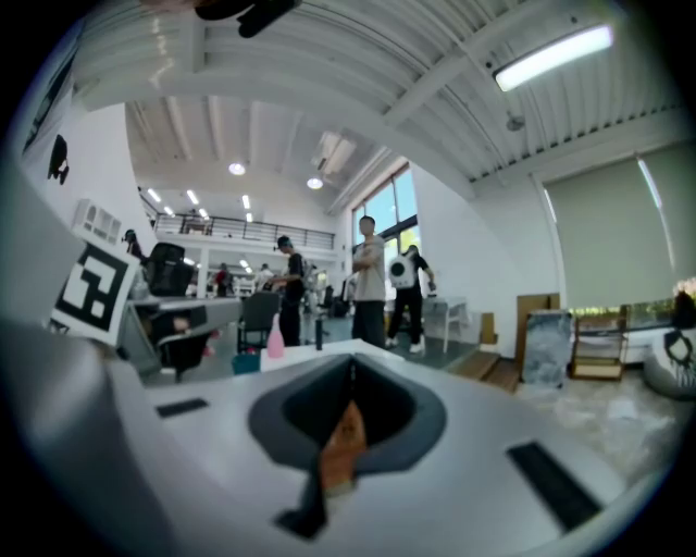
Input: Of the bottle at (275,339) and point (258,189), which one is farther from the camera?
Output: point (258,189)
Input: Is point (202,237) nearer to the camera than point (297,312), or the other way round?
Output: point (297,312)
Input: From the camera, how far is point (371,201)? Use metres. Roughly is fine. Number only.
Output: 6.0
